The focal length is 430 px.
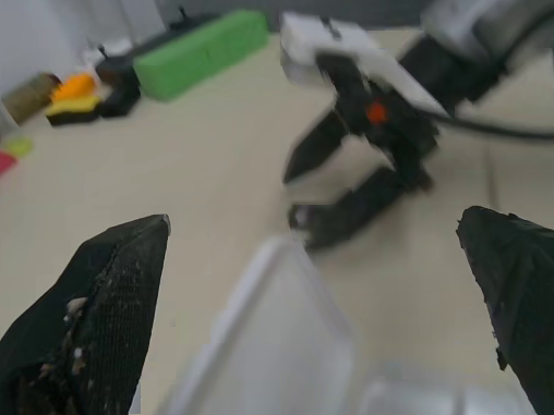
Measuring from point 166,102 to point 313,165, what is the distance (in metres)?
0.369

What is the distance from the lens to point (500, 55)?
9.59 inches

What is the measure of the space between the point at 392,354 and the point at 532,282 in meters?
0.189

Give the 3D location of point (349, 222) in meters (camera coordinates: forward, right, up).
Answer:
(0.280, 0.047, -0.010)

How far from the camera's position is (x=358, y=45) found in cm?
23.5

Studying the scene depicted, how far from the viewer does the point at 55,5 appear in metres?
0.751

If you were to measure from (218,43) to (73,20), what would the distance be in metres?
0.333

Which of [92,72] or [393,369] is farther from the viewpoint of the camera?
[92,72]

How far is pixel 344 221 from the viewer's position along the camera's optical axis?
0.918ft

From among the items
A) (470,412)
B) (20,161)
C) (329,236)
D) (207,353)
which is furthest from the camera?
(20,161)

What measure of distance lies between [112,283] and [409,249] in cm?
25.5

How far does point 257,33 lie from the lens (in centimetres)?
68.9

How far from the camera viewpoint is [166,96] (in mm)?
616

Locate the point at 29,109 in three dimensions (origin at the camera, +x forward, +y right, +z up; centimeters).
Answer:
(68.5, -39.4, 15.7)

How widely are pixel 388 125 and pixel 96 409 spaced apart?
0.714ft

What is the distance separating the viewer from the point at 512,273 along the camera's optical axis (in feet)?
0.264

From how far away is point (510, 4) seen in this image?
0.228 meters

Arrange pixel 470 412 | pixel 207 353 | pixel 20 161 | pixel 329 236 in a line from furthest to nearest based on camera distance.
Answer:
pixel 20 161, pixel 329 236, pixel 470 412, pixel 207 353

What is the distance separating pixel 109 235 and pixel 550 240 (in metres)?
0.079

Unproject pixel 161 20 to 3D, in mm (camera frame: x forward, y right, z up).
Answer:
(976, -263, 431)

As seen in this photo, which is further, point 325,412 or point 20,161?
point 20,161

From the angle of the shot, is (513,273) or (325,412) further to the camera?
(325,412)

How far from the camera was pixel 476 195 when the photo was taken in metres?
0.324
